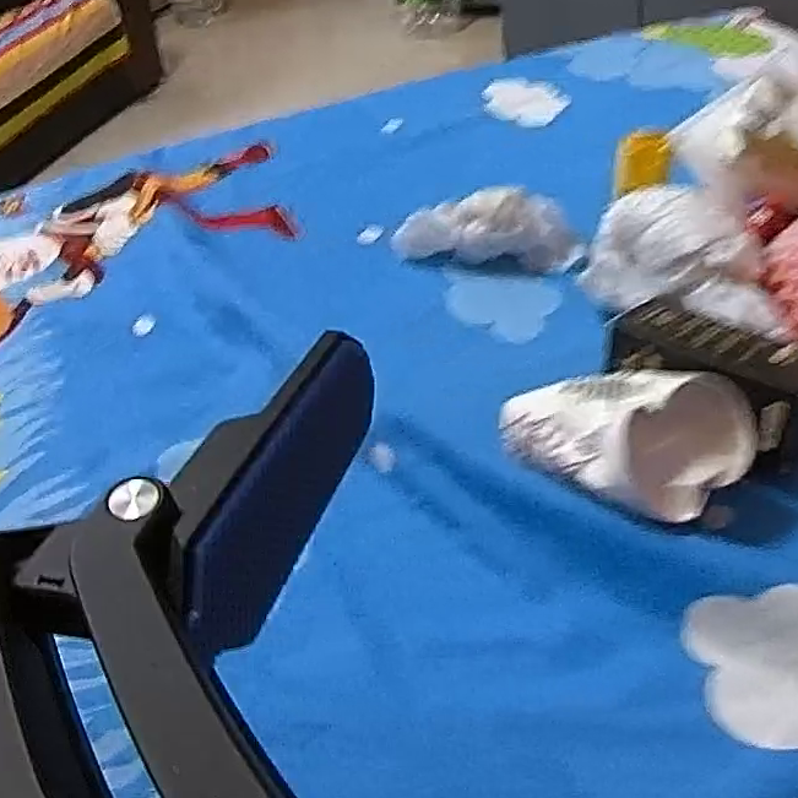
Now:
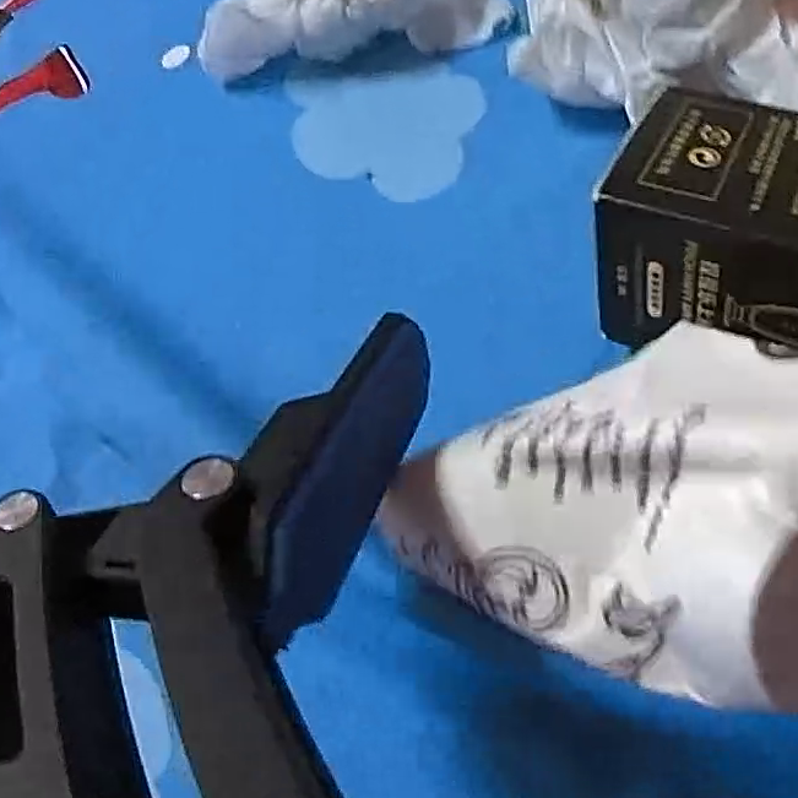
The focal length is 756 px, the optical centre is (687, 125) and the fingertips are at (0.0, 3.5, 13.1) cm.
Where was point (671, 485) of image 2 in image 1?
[607, 402]
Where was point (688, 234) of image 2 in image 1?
[642, 344]
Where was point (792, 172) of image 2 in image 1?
[695, 333]
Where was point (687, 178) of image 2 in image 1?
[648, 326]
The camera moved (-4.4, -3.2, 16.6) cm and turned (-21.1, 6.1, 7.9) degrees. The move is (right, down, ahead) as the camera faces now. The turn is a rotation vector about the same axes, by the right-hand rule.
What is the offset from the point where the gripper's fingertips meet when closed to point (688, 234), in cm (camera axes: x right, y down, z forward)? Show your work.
Same point in image 1: (642, 344)
Lens distortion: too large to triangulate
Depth ≈ 12.6 cm
Right of the camera = (x − centre x) × depth ÷ focal length = (688 − 687) × 12.6 ÷ 756 = 0.0 cm
Down from the camera = (y − centre y) × depth ÷ focal length = (234 − 125) × 12.6 ÷ 756 = 1.8 cm
Offset = (right, down, depth) − fingertips = (0.0, 1.8, 12.6) − (0.0, 3.5, 13.1) = (0.0, -1.7, -0.5) cm
Between the fingers? maybe
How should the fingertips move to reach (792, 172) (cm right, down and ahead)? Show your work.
Same point in image 1: (695, 333)
Lens distortion: small
Without the rotation = (695, 333) rotated by (21.1, -6.1, -7.9) degrees = (623, 53)
Disparity in x = 623 − 792 = -169 px
Pixels from centre = 623 − 687 = -64 px
Depth = (focal length × move right − pixels from centre × move ahead) ÷ disparity = (756 × (-4.4) − (-64) × 16.6) ÷ (-169) = (-3326.4 − (-1062.4)) ÷ (-169) = -2264 ÷ (-169) = 13.4 cm
Right of the camera = (x − centre x) × depth ÷ focal length = (792 − 687) × 13.4 ÷ 756 = 1.9 cm
Down from the camera = (y − centre y) × depth ÷ focal length = (172 − 125) × 13.4 ÷ 756 = 0.8 cm
Offset = (right, down, depth) − fingertips = (1.9, 0.8, 13.4) − (0.0, 3.5, 13.1) = (1.9, -2.7, 0.3) cm
Between the fingers? no
